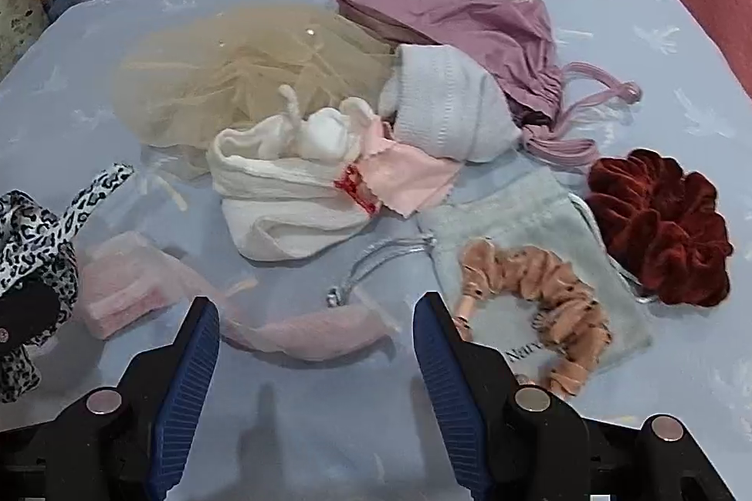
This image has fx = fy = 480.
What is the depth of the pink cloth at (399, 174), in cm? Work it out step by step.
Real size ≈ 2.9 cm
Edges: (383, 204), (415, 146)
Size in pixels = √((415 − 383)² + (204 − 146)²) = 66 px
Distance from the camera = focal length × real size ÷ size in pixels = 480 × 2.9 ÷ 66 = 21.1 cm
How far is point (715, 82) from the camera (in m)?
0.24
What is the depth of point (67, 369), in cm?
19.7
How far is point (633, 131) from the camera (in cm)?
22.8
